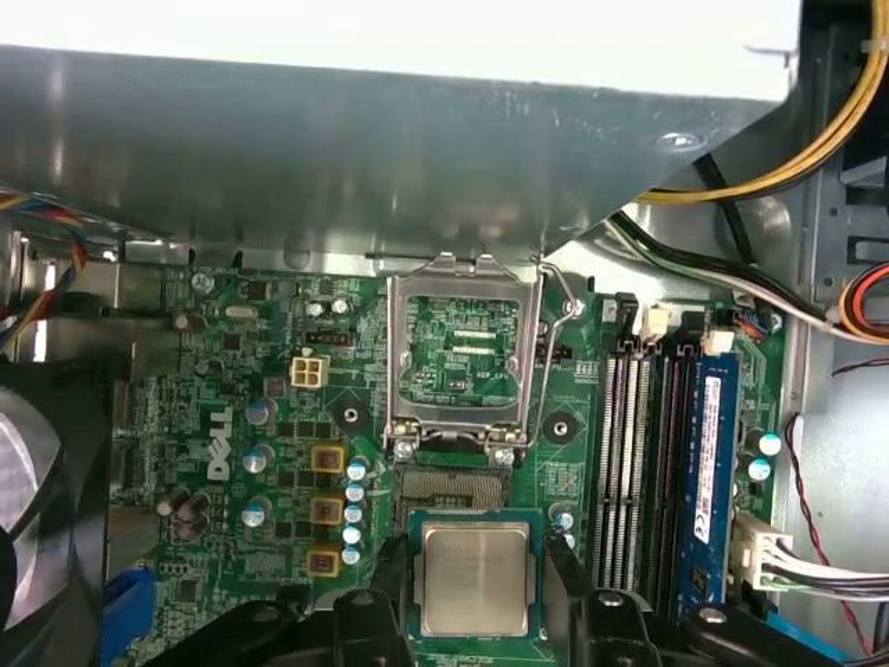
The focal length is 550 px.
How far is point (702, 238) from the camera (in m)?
0.208
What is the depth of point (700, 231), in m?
0.208
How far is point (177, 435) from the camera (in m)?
0.196
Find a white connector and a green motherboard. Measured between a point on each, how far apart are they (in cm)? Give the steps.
White connector: at (754, 538), depth ≈ 17.8 cm
Green motherboard: at (272, 403), depth ≈ 19.6 cm
Offset across the image ≈ 16.9 cm
Depth offset = 19.6 - 17.8 = 1.8 cm
Straight-line distance = √(offset across the image² + depth offset²) = √(16.9² + 1.8²) = 17.0 cm
